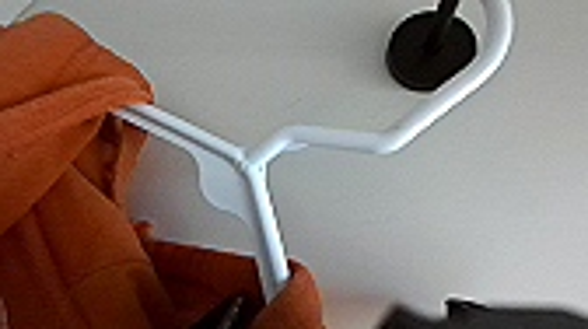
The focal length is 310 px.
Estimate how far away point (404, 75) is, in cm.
17.1
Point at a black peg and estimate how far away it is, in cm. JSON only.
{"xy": [432, 47], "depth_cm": 16.4}
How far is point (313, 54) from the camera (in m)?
0.188
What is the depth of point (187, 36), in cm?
20.7
